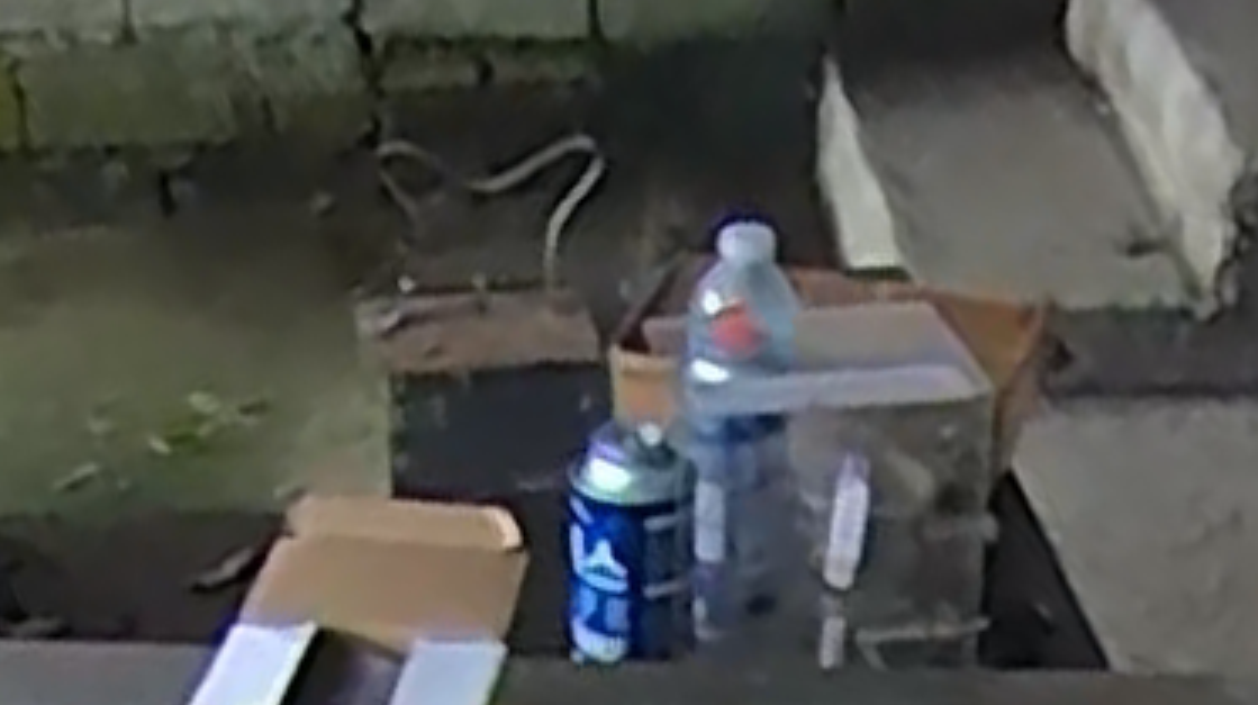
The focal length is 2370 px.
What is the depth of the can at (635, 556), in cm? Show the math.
Edges: (622, 421), (620, 662)
True span ≈ 13.0 cm
Span in the image = sqrt((622 - 620)^2 + (662 - 421)^2) = 241 px
Distance from the camera = focal length * true span / span in the image = 2370 * 13.0 / 241 = 127.8 cm
